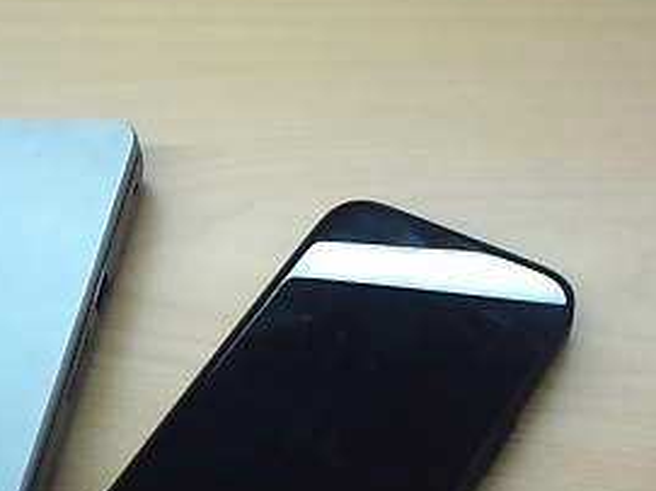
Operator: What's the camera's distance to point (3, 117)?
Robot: Roughly 40.7 cm.
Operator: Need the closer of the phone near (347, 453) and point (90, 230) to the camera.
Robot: The phone near (347, 453).
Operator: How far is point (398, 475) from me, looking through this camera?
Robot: Roughly 28.7 cm.
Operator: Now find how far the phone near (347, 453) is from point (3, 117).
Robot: Roughly 20.1 cm.
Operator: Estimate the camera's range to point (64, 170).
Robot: Roughly 35.6 cm.
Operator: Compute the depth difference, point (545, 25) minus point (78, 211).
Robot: Roughly 7.1 cm.
